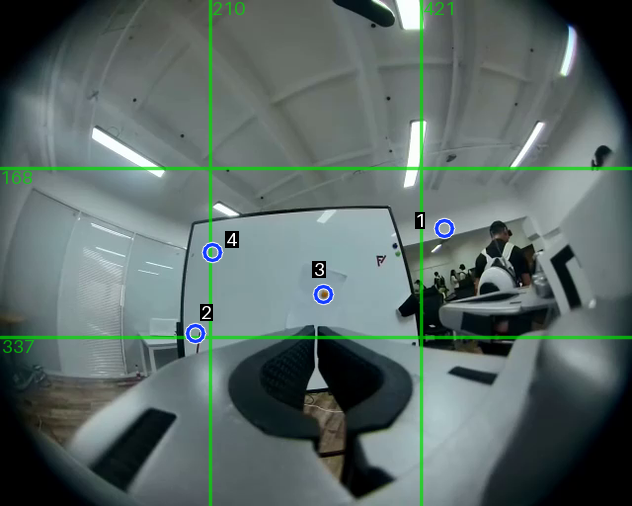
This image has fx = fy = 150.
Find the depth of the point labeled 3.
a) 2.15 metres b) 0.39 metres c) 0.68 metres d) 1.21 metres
c) 0.68 metres
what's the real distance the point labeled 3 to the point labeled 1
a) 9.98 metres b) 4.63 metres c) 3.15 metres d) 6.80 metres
b) 4.63 metres
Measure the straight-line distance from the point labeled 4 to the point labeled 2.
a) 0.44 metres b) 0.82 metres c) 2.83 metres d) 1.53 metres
a) 0.44 metres
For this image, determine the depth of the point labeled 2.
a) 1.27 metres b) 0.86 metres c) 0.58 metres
c) 0.58 metres
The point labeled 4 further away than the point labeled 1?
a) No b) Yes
a) No
